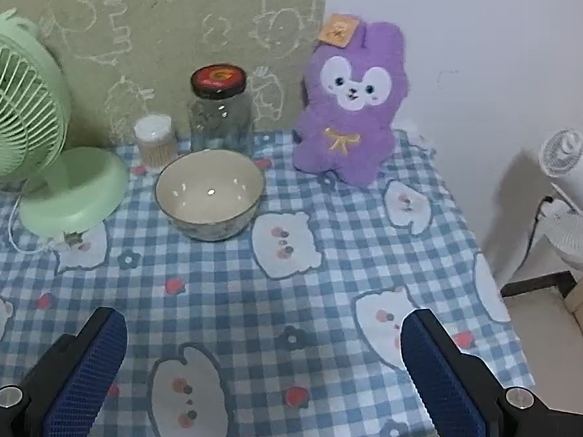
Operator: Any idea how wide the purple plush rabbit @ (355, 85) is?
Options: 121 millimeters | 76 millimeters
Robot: 121 millimeters
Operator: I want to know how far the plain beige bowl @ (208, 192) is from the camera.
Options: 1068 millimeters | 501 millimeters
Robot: 501 millimeters
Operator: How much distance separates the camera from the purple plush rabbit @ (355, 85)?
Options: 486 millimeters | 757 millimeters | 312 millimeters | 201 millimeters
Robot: 486 millimeters
